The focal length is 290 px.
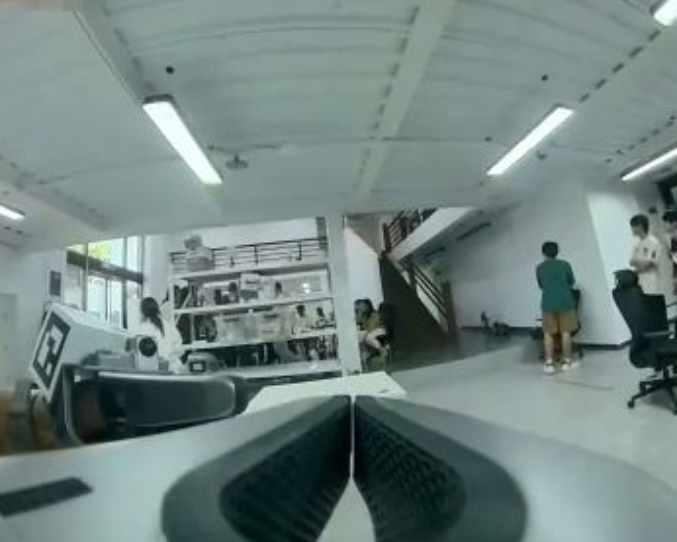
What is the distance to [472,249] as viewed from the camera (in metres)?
5.792

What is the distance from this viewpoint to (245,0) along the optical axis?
4.120 ft

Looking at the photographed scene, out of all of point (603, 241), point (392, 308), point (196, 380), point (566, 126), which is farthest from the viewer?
point (392, 308)

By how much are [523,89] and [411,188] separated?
2.156 m

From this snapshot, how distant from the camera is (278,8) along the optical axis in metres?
1.340

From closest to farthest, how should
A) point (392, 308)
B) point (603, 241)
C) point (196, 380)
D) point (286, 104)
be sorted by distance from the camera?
1. point (196, 380)
2. point (286, 104)
3. point (603, 241)
4. point (392, 308)

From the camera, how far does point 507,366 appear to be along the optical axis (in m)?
3.952

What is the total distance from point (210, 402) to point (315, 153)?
122.68 inches

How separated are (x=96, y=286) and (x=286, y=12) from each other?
7.248 m

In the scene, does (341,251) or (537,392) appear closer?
(537,392)

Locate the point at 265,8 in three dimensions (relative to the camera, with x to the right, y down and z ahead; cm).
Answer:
(-44.9, -150.2, 132.7)

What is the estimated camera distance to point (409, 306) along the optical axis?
5665 millimetres

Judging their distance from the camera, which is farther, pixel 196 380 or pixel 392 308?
pixel 392 308

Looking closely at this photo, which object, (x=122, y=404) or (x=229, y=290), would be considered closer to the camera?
(x=122, y=404)

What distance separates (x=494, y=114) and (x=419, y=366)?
10.922 feet

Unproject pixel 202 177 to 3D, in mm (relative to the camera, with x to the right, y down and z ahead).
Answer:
(-1226, -828, 2457)

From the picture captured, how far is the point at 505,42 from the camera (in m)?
1.595

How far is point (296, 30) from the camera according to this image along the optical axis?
59.39 inches

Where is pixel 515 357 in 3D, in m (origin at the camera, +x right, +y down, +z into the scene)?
(2.670, 1.345, 3.983)

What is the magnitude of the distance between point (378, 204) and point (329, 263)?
49.15 inches

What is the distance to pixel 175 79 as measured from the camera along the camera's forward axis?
1.715m

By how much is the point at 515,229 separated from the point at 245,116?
4791 millimetres

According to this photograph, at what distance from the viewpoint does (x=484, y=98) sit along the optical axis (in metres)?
2.248
